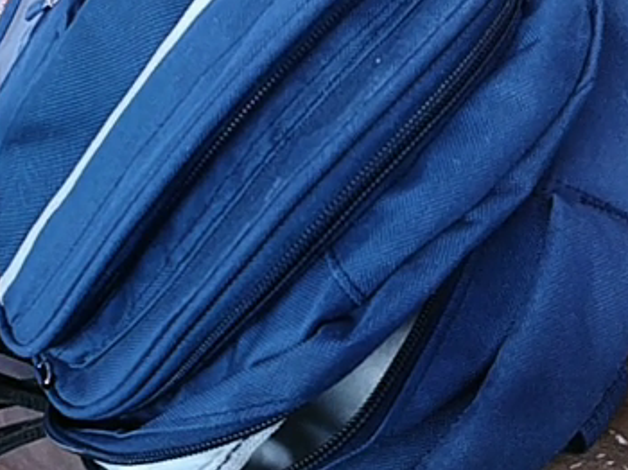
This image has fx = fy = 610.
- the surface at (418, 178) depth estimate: 0.155 m
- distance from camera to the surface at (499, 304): 0.160 m
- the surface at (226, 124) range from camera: 0.161 m
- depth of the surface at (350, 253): 0.156 m
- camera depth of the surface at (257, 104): 0.164 m
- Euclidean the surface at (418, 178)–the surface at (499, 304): 0.041 m
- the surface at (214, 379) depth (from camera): 0.167 m
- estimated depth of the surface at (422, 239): 0.153 m
